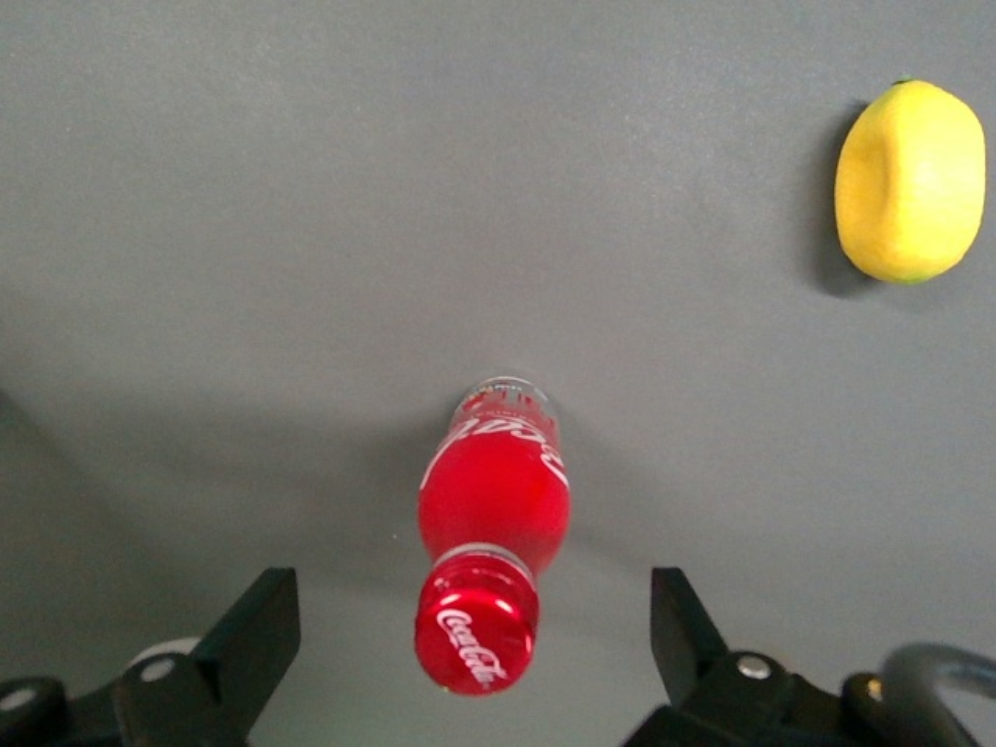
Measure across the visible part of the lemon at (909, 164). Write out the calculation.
Actual size ≈ 8.5 cm
Opposite edges: (909, 80), (909, 282)
Size in the image = 282 - 80 = 202 px
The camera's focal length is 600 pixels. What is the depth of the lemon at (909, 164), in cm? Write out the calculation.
Distance = focal length · actual size / size in the image = 600 · 8.5 / 202 = 25.2 cm
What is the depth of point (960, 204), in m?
0.24
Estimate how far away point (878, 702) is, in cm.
8.6
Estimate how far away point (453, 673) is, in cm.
12.6
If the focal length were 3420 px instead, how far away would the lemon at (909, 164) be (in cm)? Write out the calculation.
Distance = focal length · actual size / size in the image = 3420 · 8.5 / 202 = 143.9 cm
